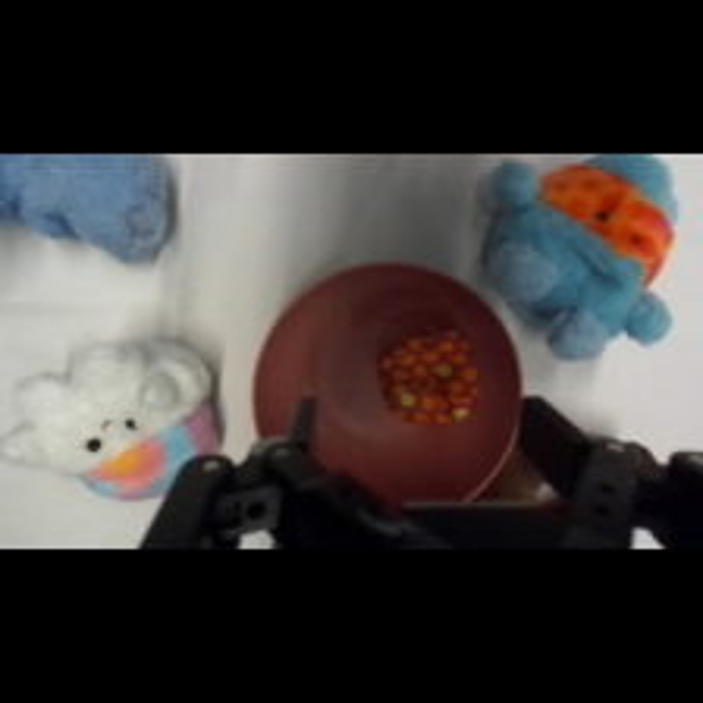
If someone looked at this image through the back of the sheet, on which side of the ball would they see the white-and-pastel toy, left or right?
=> right
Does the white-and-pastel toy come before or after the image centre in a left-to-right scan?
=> before
